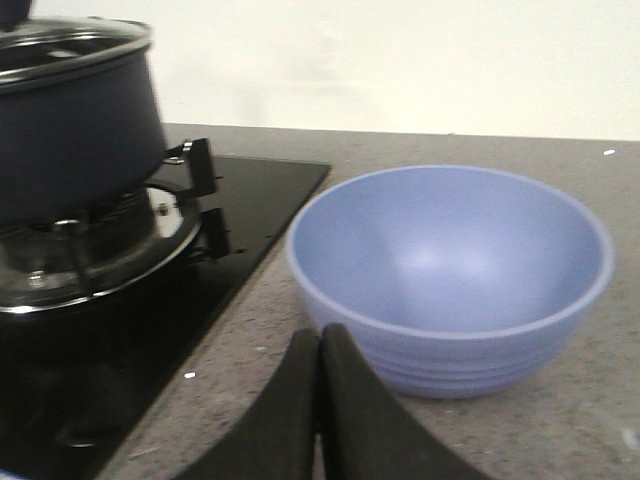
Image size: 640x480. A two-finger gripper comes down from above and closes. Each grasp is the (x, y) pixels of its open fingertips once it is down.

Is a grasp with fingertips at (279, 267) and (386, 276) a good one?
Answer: Yes

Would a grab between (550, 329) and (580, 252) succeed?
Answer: No

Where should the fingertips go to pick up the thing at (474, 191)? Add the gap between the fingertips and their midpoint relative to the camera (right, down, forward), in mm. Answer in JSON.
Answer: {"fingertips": [[418, 447], [439, 326]], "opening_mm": 63, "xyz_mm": [43, 60, 197]}

